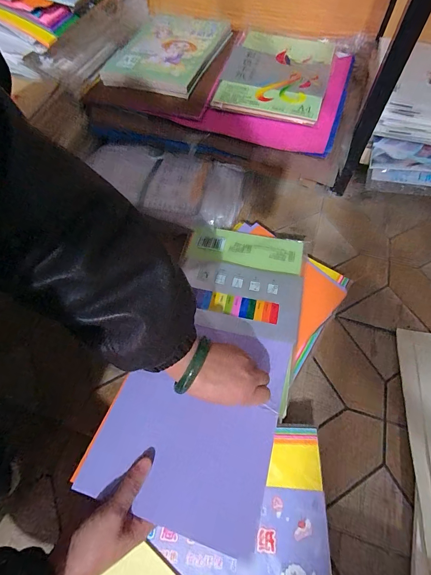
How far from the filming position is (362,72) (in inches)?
24.59

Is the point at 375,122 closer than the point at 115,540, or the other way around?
the point at 115,540

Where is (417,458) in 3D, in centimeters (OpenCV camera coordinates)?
(28.6, 23.5, 43.6)

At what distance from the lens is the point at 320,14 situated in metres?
0.643

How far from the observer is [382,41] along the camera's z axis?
595 mm

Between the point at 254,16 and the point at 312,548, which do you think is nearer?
the point at 312,548

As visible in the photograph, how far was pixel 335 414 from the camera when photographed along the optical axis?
47.0 centimetres

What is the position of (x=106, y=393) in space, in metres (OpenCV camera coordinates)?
(-0.172, 0.163, 0.503)

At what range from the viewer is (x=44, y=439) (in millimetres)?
464

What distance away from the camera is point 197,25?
0.662 metres

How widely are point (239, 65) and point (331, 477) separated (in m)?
0.775

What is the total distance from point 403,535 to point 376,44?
895mm

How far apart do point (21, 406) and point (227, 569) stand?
1.145 ft

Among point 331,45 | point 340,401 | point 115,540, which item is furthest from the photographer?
point 331,45

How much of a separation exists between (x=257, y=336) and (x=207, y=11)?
838 millimetres

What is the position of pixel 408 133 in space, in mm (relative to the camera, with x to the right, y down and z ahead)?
(367, -295, 522)

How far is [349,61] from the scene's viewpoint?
63.3 cm

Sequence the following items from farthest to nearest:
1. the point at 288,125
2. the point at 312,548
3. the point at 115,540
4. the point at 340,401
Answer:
the point at 288,125 > the point at 340,401 > the point at 312,548 > the point at 115,540

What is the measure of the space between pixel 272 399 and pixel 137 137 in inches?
22.59

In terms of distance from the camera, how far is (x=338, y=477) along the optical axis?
0.440 m

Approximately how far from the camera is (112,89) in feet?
1.996

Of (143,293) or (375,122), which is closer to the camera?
(143,293)

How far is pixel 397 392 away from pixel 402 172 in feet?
1.301
